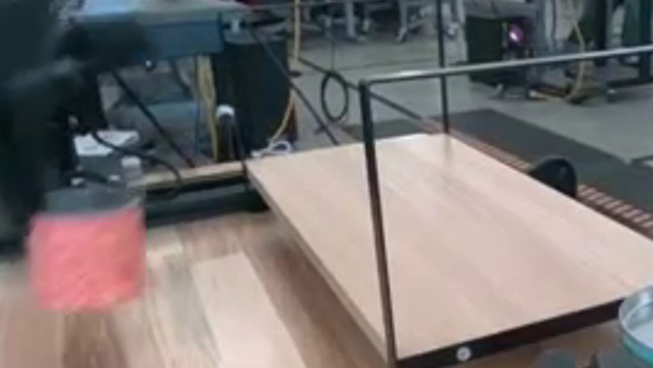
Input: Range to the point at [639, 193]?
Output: 303 cm
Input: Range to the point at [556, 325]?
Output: 41 cm
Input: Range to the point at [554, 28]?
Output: 461 cm
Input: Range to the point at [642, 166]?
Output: 334 cm
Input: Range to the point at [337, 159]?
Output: 74 cm
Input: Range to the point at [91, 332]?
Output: 56 cm
